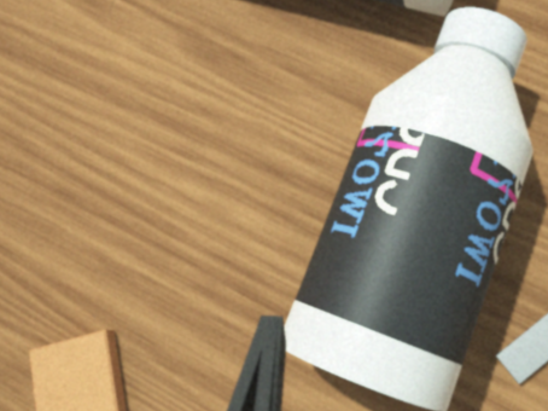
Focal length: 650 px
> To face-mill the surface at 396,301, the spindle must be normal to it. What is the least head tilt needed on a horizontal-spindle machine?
Roughly 82°
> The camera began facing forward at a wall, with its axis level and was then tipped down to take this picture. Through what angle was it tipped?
Roughly 72°
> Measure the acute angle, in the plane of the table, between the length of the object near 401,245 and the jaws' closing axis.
Roughly 69°
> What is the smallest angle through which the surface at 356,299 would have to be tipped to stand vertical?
Roughly 76°
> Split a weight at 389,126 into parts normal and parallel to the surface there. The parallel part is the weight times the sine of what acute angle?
Roughly 35°
